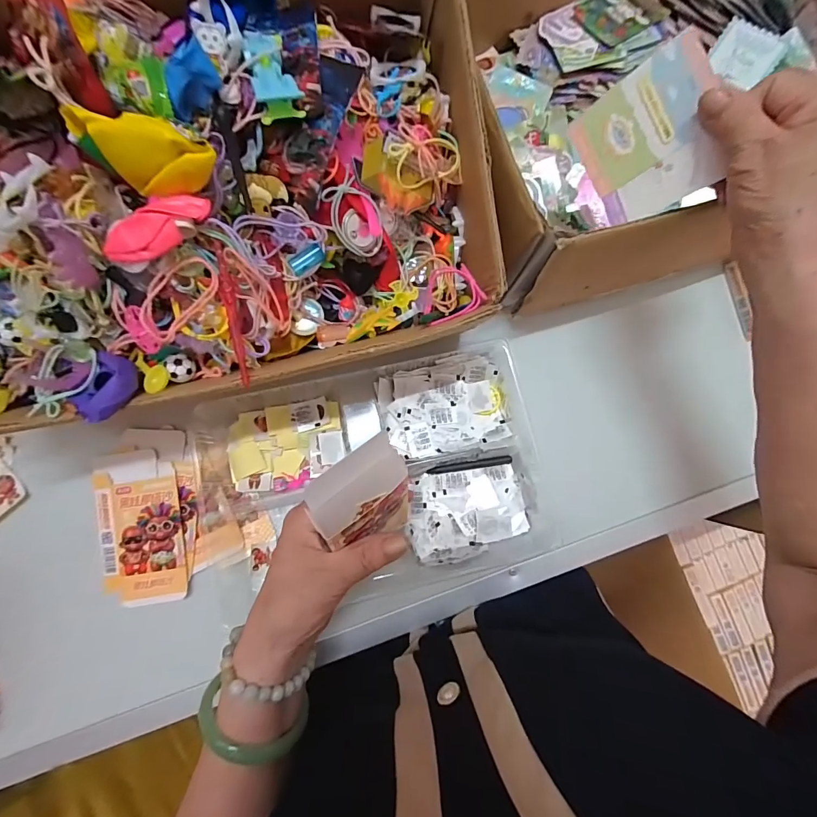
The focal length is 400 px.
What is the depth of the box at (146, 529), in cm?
39.7
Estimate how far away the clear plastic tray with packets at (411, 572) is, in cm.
39.4
